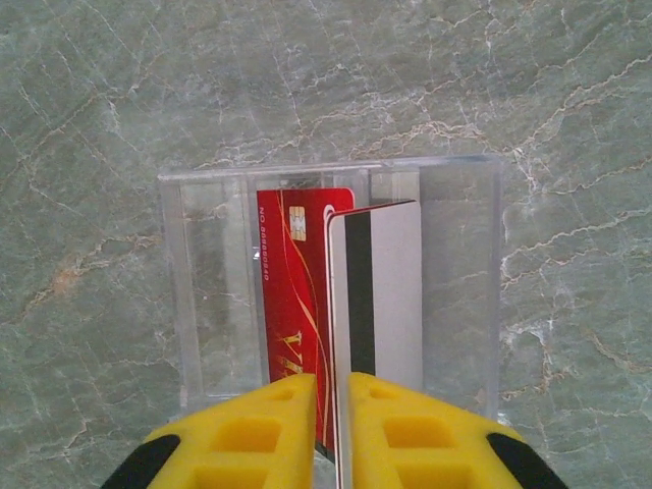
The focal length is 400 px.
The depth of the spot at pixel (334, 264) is 4in.
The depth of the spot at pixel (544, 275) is 6in.
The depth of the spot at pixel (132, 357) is 7in.
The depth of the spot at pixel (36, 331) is 8in.
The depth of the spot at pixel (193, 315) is 7in.
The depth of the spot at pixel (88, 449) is 8in.
